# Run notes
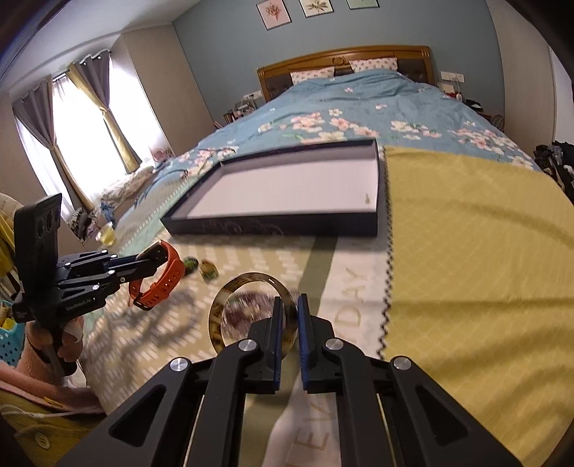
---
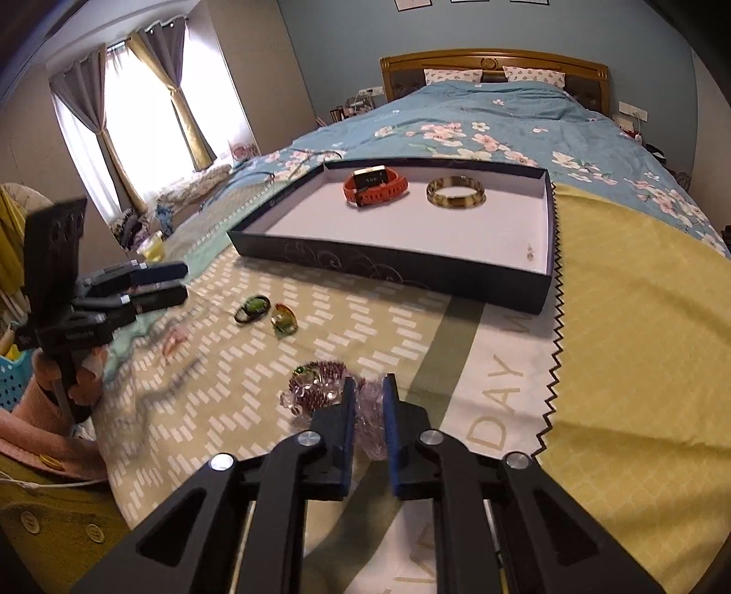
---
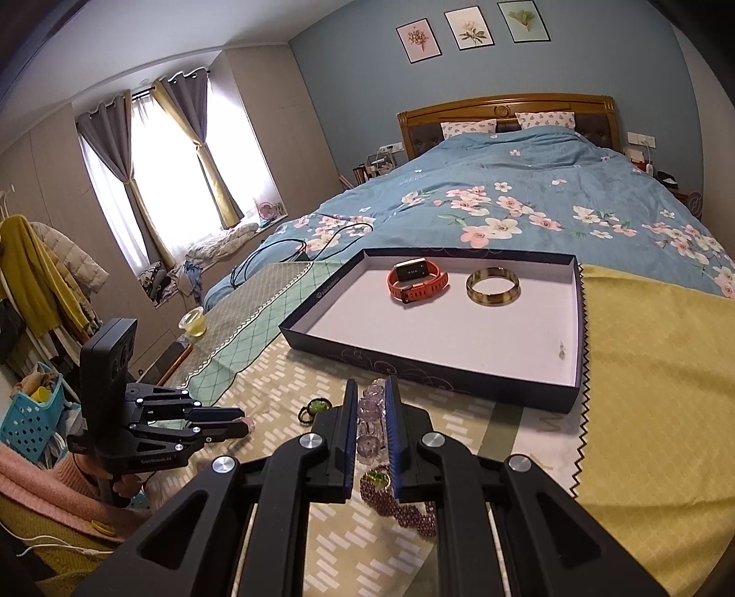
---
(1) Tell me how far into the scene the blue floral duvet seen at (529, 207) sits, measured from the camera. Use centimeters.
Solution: ~65.7 cm
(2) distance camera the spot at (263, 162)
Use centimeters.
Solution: ~214.9 cm
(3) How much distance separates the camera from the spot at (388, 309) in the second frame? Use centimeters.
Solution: ~18.2 cm
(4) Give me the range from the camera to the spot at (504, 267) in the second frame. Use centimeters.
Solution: ~13.9 cm
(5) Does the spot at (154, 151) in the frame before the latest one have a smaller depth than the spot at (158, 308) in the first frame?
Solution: no
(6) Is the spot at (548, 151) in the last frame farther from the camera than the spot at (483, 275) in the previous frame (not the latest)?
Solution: yes
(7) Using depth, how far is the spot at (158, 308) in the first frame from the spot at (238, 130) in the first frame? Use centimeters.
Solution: ~121.9 cm
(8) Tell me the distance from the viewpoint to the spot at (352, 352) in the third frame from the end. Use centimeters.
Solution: ~6.7 cm
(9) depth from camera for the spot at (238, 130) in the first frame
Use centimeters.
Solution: ~114.5 cm
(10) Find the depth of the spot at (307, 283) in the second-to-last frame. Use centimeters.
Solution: ~22.2 cm
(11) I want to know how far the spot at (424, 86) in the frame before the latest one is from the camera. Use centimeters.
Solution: ~146.9 cm
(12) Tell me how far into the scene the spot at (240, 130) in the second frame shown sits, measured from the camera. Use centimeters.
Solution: ~196.2 cm
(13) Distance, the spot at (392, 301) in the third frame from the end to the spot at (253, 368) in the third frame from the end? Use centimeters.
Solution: ~11.6 cm
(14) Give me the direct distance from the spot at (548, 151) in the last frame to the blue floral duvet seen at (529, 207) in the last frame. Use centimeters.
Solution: ~99.1 cm
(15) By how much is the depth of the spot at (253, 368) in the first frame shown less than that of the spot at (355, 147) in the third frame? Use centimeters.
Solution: 240.9 cm
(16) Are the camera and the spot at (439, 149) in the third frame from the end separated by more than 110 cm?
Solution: no
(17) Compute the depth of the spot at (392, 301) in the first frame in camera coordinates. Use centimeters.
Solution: ~14.3 cm
